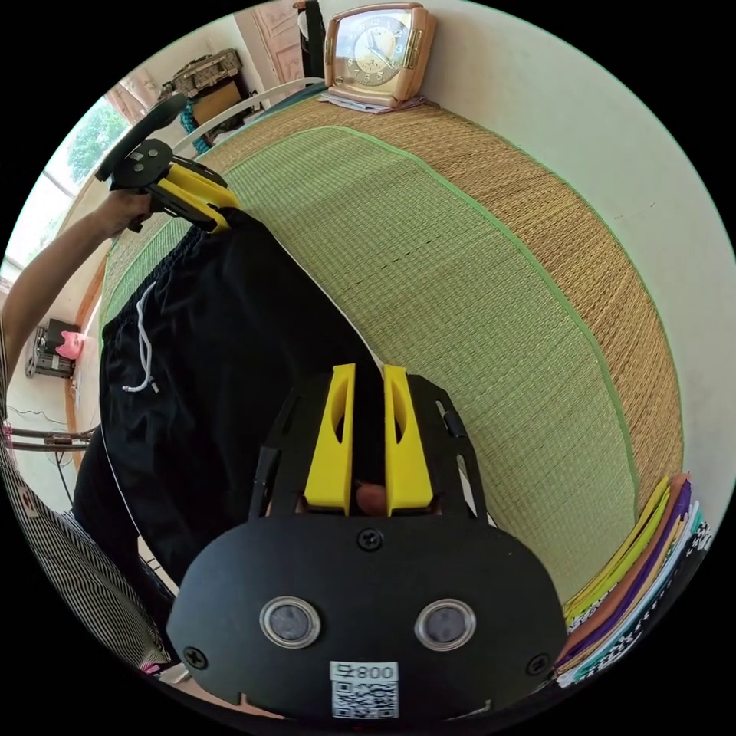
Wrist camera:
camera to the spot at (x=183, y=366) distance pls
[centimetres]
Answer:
18.5 cm
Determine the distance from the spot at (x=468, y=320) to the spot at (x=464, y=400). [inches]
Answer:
2.8 in
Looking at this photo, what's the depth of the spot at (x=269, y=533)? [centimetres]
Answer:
4.4 cm
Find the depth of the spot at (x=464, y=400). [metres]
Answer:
0.173 m
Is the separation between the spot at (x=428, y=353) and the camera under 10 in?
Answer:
yes
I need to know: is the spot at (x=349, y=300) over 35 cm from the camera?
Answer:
no
